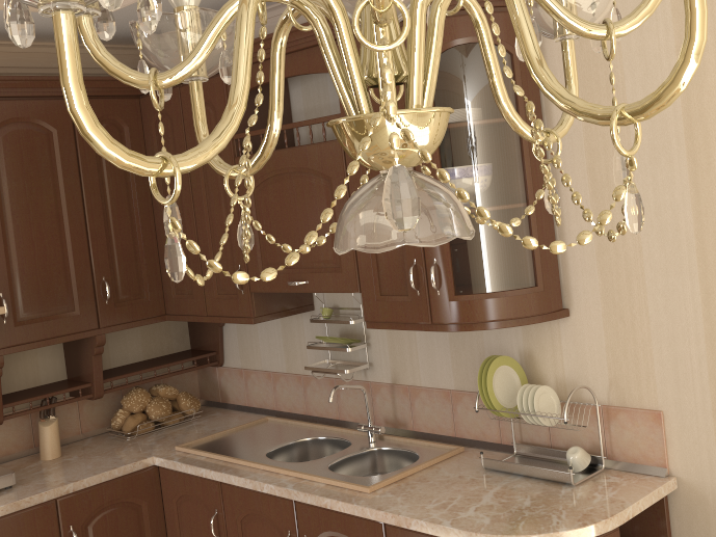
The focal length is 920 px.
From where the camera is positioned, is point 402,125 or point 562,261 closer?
point 402,125

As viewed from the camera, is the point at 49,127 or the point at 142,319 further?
the point at 142,319

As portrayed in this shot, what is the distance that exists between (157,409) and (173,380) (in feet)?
1.21

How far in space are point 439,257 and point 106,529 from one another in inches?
64.5

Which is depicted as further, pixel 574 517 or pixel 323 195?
pixel 323 195

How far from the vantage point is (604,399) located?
9.08ft

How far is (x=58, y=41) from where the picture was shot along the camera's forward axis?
1.57 feet

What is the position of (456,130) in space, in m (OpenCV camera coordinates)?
(0.29, -0.41, 2.70)

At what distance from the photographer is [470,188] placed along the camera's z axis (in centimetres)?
271

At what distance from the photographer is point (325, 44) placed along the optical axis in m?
0.63

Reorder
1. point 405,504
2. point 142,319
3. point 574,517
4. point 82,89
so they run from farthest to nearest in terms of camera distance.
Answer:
point 142,319, point 405,504, point 574,517, point 82,89

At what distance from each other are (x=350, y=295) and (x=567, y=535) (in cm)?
143

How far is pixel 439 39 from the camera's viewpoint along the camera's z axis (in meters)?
0.63

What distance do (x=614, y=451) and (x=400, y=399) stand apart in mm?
890

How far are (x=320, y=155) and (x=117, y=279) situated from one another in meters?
1.18

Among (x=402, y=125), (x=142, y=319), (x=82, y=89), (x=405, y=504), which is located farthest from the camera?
(x=142, y=319)

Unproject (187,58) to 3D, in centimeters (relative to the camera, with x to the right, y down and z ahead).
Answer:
(-12, -15, 64)

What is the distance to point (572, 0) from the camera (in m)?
0.75

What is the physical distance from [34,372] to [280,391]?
1.00 metres

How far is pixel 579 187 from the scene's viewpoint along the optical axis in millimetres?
2719

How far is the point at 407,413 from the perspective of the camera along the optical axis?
133 inches

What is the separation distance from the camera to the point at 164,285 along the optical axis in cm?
391

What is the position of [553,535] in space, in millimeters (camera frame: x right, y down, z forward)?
(494, 673, 2344)
